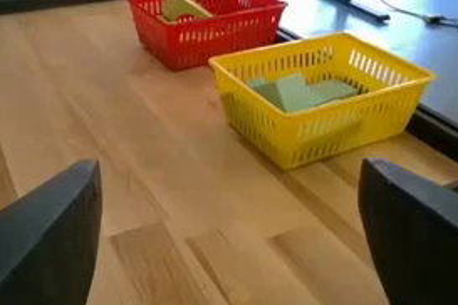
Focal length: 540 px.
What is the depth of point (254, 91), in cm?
44.9
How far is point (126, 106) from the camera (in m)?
0.504
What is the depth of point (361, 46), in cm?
49.8
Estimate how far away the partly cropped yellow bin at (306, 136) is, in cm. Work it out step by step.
Physical span ≈ 17.0 cm
Edge pixels: (226, 118), (434, 76)
Apparent span = √((434 - 226)² + (118 - 76)²) = 212 px
Depth = focal length · physical span / apparent span = 540 · 17.0 / 212 = 43.3 cm
